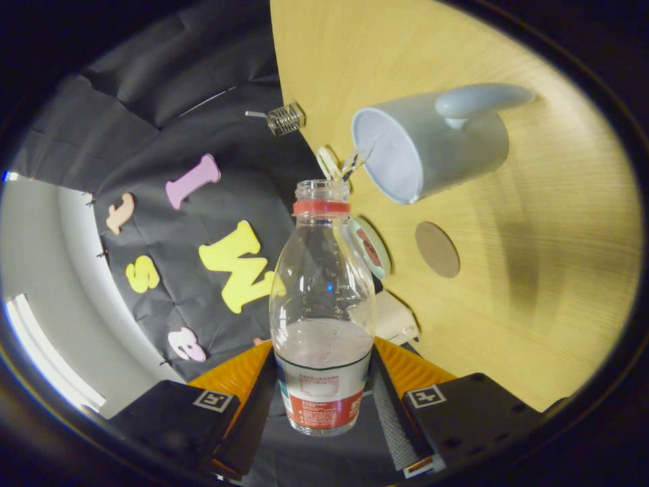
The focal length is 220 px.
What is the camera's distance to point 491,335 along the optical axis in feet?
0.835

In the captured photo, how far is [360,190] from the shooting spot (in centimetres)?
54.8

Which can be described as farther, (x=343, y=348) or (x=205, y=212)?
(x=205, y=212)

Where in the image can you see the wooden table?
[557,283]

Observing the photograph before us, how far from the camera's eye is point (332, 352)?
97 millimetres

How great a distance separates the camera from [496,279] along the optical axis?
0.220 m

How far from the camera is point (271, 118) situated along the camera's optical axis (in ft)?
1.750

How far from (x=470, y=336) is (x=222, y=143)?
43.00 inches

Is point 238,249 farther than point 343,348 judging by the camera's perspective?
Yes

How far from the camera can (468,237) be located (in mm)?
249

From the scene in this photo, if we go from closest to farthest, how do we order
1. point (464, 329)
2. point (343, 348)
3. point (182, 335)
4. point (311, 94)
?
point (343, 348), point (464, 329), point (311, 94), point (182, 335)

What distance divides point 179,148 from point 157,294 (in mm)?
830

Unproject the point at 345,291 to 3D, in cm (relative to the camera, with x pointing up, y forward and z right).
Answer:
(-2.6, 10.3, 1.0)

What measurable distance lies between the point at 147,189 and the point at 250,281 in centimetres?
75.4

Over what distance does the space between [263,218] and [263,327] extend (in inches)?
20.46

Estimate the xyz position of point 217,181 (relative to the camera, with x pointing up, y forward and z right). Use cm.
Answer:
(29.1, 79.1, -43.0)

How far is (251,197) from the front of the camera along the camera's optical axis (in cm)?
79.2

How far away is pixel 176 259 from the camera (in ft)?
2.751
